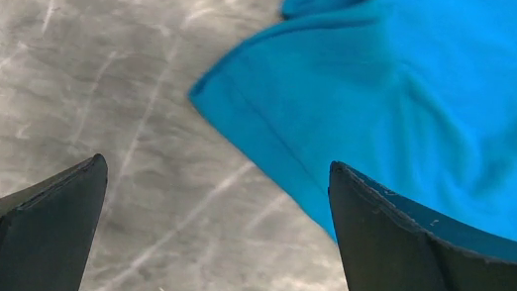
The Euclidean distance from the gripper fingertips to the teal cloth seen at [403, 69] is 11.3 cm.
